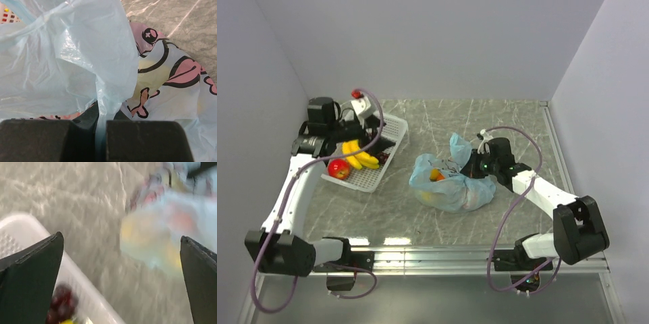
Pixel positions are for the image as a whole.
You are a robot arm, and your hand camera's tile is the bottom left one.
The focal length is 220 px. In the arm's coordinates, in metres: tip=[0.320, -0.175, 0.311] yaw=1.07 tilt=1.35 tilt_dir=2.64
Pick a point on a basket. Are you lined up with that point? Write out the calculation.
Basket: at (0, 246)
Going straight down, the gripper lands at: (125, 294)
Offset right in the image ≈ -0.215 m
Offset up in the image ≈ 0.066 m
Image right, in the arm's axes = (cos(yaw), sin(yaw)) = (cos(1.07), sin(1.07)) = (0.480, 0.877)
Image up, in the arm's axes = (-sin(yaw), cos(yaw)) = (-0.877, 0.480)
Move = offset right * image right + offset up * image up = -0.215 * (0.480, 0.877) + 0.066 * (-0.877, 0.480) = (-0.161, -0.157) m
Goal = tip + move = (0.320, -0.175) + (-0.161, -0.157) = (0.159, -0.332) m
Length of the move = sqrt((-0.161)^2 + (-0.157)^2) = 0.225 m
Lined up (within 0.02 m)? 0.225 >= 0.02, so no
